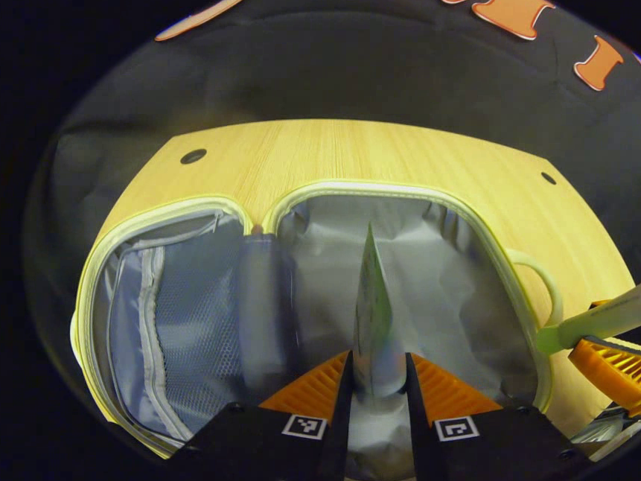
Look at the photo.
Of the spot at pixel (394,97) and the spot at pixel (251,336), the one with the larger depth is the spot at pixel (394,97).
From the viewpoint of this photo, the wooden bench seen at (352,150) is 0.40 metres away.
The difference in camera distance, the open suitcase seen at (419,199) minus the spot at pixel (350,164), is -0.15 metres.
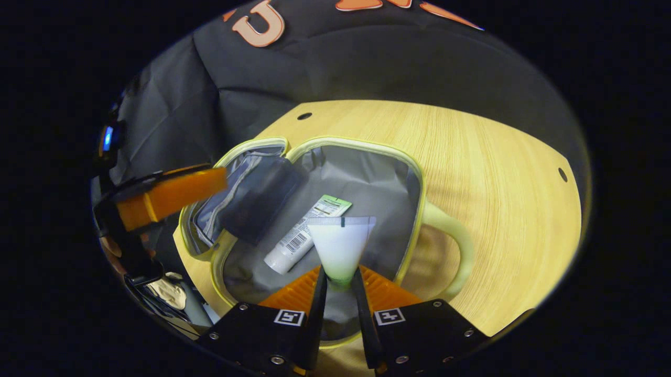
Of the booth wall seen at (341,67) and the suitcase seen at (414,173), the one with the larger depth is the booth wall.
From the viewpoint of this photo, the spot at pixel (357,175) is 0.27 metres away.
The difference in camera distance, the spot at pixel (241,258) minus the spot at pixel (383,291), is 0.11 metres.
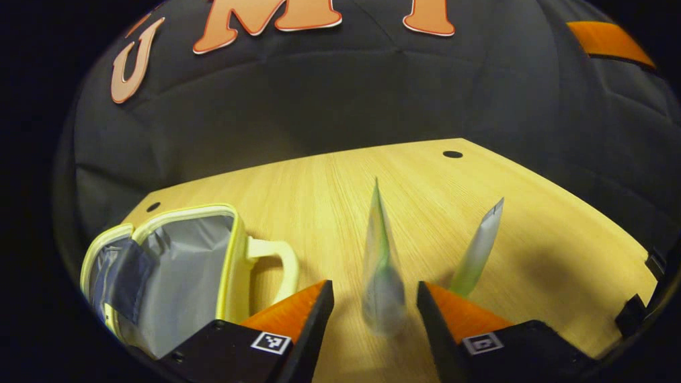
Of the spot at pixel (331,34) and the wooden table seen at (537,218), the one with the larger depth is the spot at pixel (331,34).
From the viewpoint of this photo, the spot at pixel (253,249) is 0.24 metres away.
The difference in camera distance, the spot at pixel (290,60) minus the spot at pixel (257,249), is 0.18 metres.
